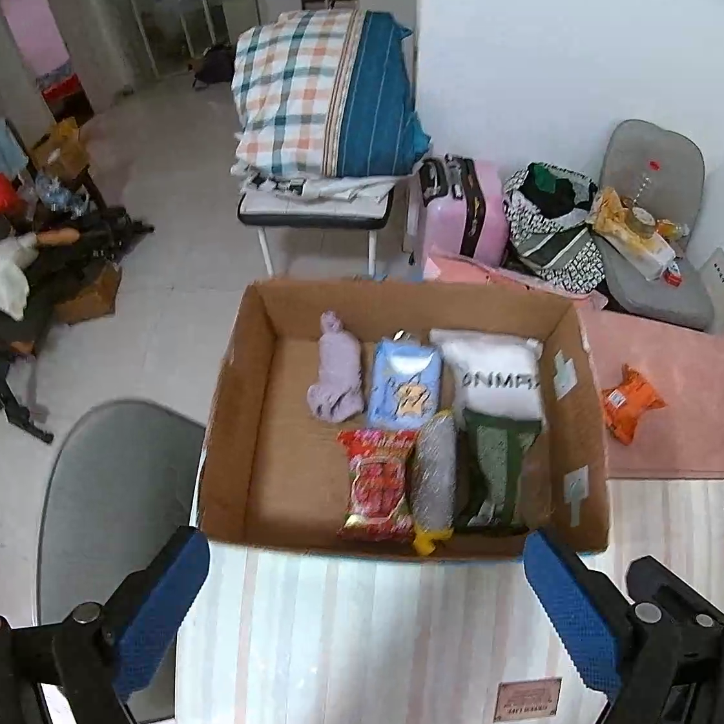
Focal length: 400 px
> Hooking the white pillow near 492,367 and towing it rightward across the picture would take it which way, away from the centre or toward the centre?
away from the centre
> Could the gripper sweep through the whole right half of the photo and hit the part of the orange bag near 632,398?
yes
